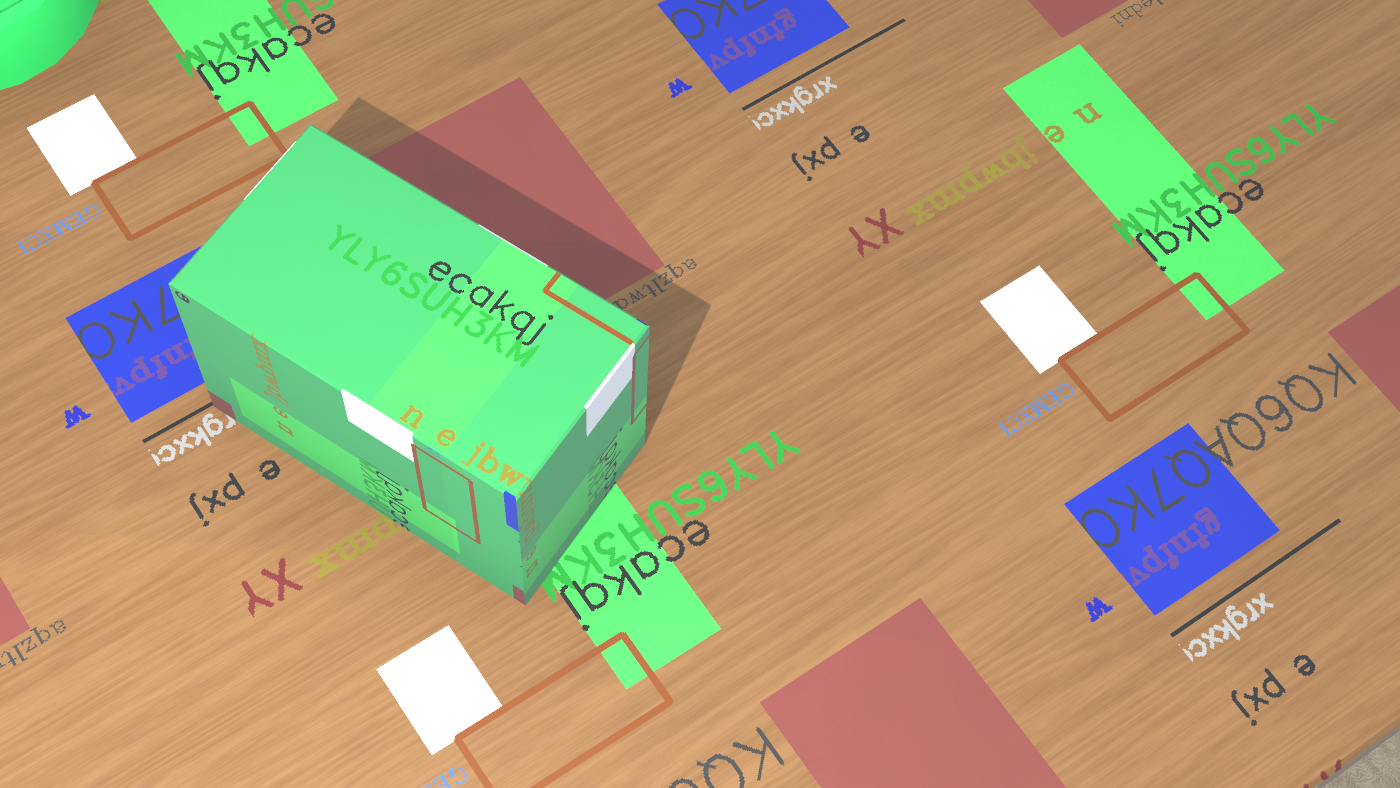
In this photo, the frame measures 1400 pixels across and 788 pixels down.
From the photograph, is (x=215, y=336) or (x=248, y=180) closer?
(x=215, y=336)

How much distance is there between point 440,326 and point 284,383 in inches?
1.99

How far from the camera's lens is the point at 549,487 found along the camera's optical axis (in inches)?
23.37

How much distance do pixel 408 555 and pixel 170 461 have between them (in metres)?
0.081

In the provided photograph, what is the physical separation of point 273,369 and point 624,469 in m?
0.117

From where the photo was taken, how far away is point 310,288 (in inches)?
23.49

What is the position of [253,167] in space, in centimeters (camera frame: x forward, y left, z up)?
(70.6, 14.8, 7.5)

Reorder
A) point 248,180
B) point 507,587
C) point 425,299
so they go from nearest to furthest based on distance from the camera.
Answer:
point 425,299 < point 507,587 < point 248,180

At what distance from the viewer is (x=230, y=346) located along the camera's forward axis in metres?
0.609

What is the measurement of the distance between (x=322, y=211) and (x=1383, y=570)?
13.36 inches

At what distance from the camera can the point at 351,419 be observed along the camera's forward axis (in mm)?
597

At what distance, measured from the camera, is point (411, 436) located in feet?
1.899

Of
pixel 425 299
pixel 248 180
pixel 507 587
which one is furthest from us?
pixel 248 180

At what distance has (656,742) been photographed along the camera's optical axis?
2.049ft

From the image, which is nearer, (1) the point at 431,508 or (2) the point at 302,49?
(1) the point at 431,508

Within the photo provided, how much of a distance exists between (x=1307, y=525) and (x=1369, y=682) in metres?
0.052

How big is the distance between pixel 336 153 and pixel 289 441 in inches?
3.62

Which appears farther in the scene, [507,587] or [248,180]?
[248,180]

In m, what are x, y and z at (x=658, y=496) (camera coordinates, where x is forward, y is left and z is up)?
(0.660, 0.013, -0.032)

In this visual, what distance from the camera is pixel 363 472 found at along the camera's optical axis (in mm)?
630

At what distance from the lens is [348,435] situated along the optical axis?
610 mm

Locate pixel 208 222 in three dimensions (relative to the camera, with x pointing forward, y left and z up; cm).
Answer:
(69.6, 16.0, 5.6)

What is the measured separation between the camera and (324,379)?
1.918 ft
